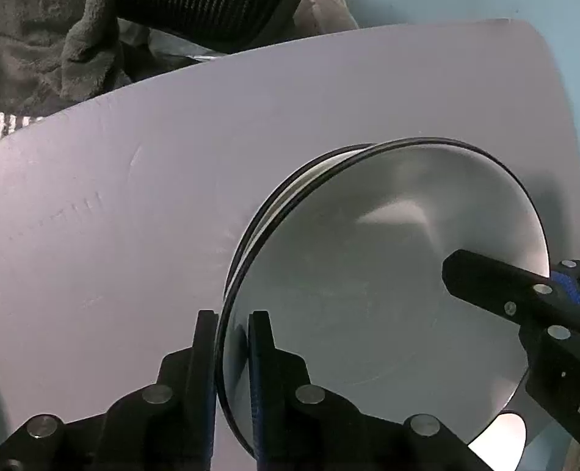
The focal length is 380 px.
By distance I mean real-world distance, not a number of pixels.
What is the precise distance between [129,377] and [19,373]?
0.180ft

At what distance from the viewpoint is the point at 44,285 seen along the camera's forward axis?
0.138 m

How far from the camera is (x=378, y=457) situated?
65 mm

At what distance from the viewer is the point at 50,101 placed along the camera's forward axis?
27.8cm

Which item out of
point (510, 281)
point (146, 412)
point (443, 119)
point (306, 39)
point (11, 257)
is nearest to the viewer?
point (146, 412)

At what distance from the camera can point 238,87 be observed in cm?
16.0

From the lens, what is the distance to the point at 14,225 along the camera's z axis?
0.132 meters

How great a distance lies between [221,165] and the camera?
160 millimetres

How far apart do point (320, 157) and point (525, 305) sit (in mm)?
111

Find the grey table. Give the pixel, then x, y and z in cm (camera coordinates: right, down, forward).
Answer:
(123, 241), at (-7.0, 0.3, 14.9)

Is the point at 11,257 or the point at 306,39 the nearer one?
the point at 11,257

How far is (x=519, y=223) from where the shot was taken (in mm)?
119

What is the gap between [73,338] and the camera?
143 millimetres

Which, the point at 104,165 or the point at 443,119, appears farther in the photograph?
the point at 443,119

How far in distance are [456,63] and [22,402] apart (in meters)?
0.304

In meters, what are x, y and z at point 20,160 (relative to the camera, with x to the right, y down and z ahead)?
(-0.116, -0.033, 0.131)

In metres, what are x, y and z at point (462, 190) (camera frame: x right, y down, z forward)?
(0.060, -0.015, 0.121)

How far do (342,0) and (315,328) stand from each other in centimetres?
47.9
